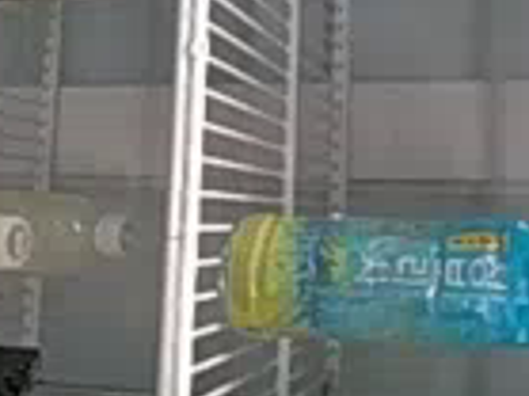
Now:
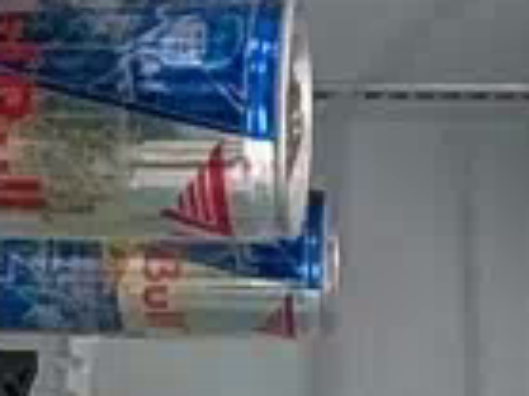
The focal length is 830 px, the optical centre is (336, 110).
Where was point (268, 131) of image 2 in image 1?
out of view
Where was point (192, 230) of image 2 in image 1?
out of view
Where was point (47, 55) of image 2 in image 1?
out of view
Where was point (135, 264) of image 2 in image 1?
out of view
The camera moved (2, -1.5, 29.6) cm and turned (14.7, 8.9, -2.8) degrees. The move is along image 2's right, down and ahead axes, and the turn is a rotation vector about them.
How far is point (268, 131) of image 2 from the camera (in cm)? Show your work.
Same point in image 1: out of view, so can't triangulate
Depth by eye ≈ 15.1 cm
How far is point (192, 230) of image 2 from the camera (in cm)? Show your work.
Same point in image 1: out of view, so can't triangulate
Depth by eye ≈ 16.1 cm
